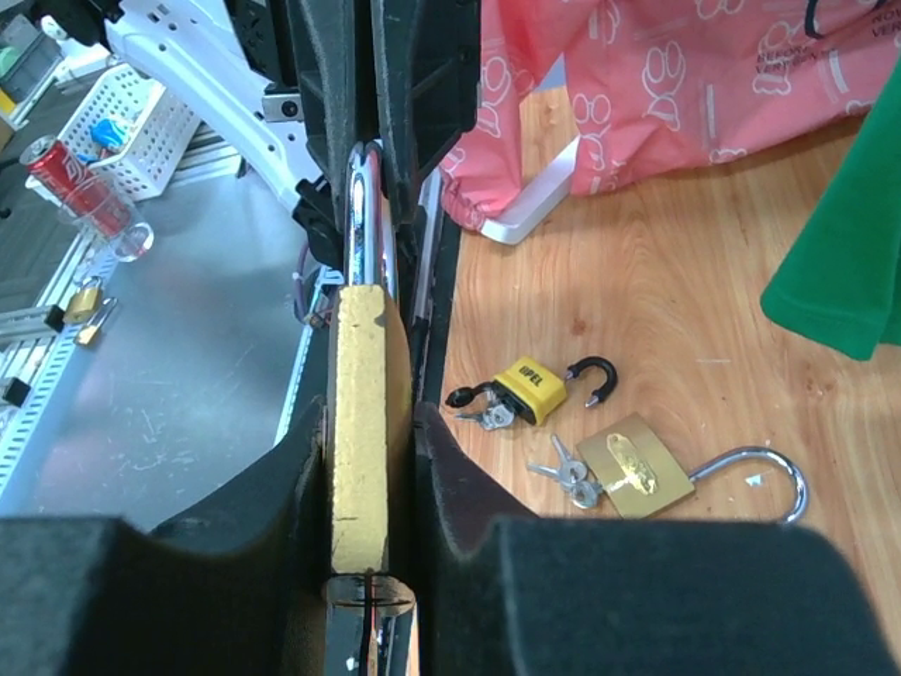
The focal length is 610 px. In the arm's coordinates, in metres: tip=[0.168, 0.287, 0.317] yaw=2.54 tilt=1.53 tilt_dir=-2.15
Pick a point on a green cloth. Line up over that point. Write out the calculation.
Green cloth: at (856, 282)
Going straight down, the gripper lands at: (547, 648)
Gap right in the picture ≈ 0.175 m
Gap up in the picture ≈ 0.108 m
Picture right, in the arm's axes = (cos(yaw), sin(yaw)) = (cos(2.54), sin(2.54)) = (-0.824, 0.566)
Picture up, in the arm's axes = (-sin(yaw), cos(yaw)) = (-0.566, -0.824)
Move = gap right × picture right + gap up × picture up = 0.175 × (-0.824, 0.566) + 0.108 × (-0.566, -0.824) = (-0.205, 0.010) m
New position = tip + move = (0.168, 0.287) + (-0.205, 0.010) = (-0.037, 0.297) m
Length of the move = √((-0.205)² + 0.010²) = 0.205 m
Lined up before moving (within 0.02 m)? 0.205 ≥ 0.02, so no
